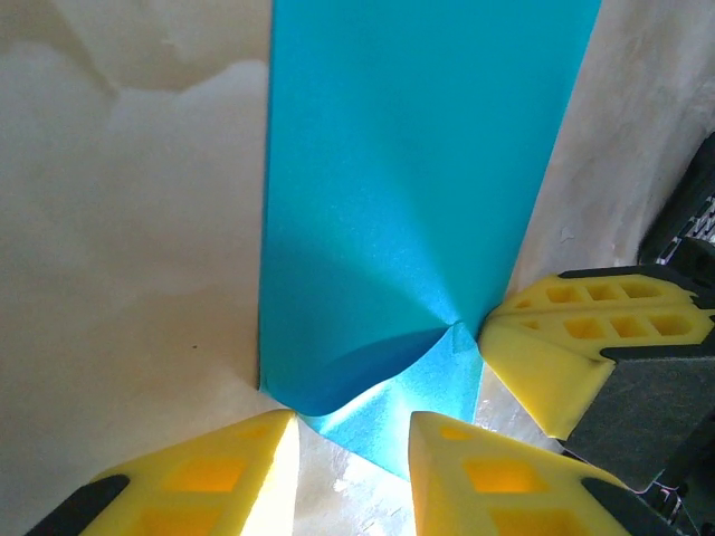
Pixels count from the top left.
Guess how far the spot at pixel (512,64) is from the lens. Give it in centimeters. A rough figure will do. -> roughly 11 cm
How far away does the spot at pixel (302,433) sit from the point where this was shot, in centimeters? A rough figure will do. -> roughly 10 cm
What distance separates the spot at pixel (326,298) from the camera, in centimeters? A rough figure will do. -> roughly 9 cm
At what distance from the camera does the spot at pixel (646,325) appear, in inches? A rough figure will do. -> roughly 5 in
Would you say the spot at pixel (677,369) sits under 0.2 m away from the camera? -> yes
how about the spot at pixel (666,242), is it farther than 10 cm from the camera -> yes
